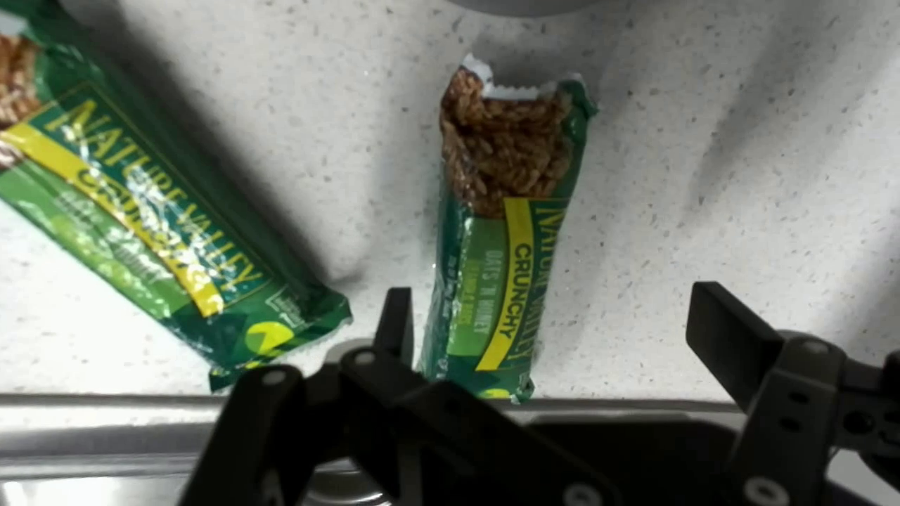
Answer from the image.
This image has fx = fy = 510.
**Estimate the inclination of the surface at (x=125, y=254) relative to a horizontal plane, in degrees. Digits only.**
4

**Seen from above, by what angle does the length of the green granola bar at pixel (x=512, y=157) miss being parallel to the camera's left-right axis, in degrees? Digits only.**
84

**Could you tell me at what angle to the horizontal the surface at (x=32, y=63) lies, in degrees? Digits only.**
30

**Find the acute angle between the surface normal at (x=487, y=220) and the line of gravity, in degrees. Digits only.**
7

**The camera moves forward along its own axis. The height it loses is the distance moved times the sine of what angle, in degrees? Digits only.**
57

